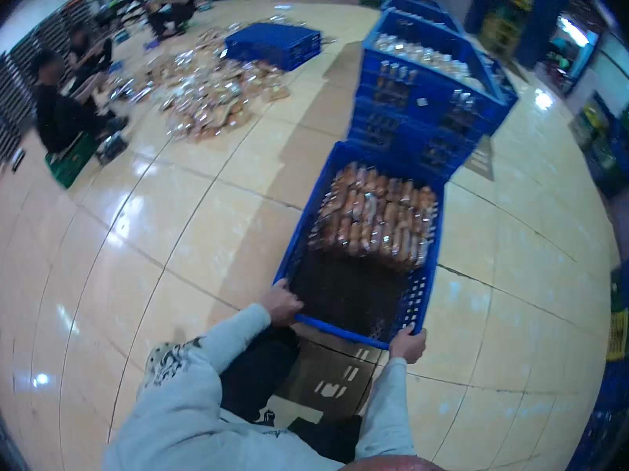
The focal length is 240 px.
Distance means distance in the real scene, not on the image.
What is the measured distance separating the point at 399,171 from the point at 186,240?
0.795m

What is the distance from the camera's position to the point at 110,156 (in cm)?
97.0

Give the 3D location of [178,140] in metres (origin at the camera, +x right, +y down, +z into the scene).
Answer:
(-0.653, -0.463, 0.972)

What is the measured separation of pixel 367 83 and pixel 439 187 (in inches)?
16.60

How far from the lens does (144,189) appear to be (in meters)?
0.900

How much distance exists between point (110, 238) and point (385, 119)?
122.8 cm

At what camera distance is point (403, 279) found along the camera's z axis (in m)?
0.746

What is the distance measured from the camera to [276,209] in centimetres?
86.7

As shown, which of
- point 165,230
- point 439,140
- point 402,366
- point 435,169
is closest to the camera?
point 402,366

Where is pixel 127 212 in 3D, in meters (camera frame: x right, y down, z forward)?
(-0.861, -0.109, 0.866)

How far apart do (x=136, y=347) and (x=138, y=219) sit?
542 mm

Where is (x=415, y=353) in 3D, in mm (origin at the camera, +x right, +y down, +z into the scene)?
(240, 278, 486)

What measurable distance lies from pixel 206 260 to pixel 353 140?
2.110 feet

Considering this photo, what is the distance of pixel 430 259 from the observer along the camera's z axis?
0.636 meters

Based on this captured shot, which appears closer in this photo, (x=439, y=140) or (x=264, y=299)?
(x=264, y=299)

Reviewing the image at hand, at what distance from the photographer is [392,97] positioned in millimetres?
571

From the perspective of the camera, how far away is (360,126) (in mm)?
675

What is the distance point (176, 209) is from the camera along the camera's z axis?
0.852 m

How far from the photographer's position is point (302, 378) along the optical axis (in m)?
0.649

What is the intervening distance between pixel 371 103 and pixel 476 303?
787 millimetres

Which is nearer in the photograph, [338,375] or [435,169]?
[338,375]

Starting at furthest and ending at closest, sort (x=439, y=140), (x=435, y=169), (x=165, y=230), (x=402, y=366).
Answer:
(x=165, y=230) → (x=435, y=169) → (x=439, y=140) → (x=402, y=366)

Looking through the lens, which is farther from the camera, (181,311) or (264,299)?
(181,311)
